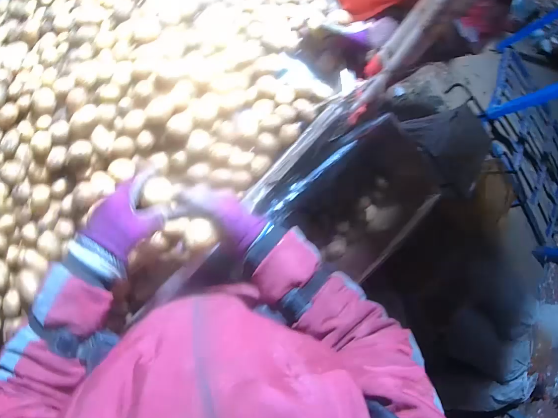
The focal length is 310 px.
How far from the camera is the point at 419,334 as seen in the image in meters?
2.99

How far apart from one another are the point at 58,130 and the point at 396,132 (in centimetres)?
85.1

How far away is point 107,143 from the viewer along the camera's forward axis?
462 mm

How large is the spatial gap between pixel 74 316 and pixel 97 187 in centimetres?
26.8

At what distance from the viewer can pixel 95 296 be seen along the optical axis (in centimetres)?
28.7

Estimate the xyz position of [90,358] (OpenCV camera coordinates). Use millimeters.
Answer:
(-217, 178, 279)

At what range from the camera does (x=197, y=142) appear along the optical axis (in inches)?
20.60

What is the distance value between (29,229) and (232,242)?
36.3 cm

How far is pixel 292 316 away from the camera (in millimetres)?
362

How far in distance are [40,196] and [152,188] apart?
22.5 centimetres

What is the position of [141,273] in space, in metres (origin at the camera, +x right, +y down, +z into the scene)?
(-0.246, 0.117, 0.504)

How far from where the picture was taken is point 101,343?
287mm

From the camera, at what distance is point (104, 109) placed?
0.46m

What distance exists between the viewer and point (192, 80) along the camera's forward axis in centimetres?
54.1

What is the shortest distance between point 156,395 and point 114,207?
0.768 ft

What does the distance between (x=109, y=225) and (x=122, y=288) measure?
0.790 ft

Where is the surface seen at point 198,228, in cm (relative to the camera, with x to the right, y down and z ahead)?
(-10.7, 2.5, 39.7)

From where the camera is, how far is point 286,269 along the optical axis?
396 mm
